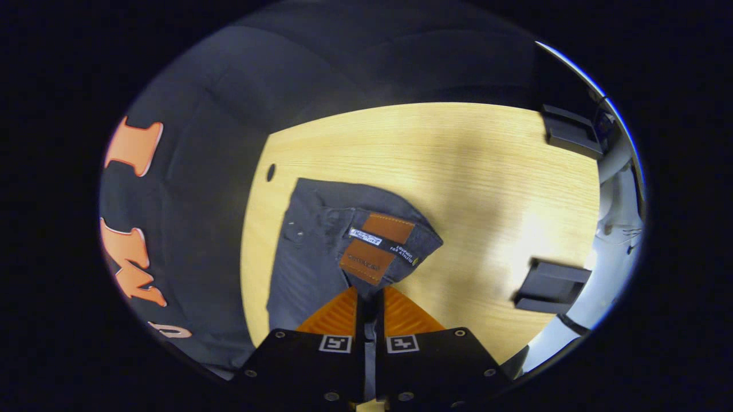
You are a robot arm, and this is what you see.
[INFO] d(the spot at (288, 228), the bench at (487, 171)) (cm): 25.3
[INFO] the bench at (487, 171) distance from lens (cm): 12.6
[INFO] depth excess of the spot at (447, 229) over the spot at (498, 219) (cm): 2.4
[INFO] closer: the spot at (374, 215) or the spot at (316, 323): spot at (316, 323)
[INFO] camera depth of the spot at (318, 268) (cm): 19.1
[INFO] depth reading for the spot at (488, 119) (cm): 12.7
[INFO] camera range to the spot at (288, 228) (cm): 24.6
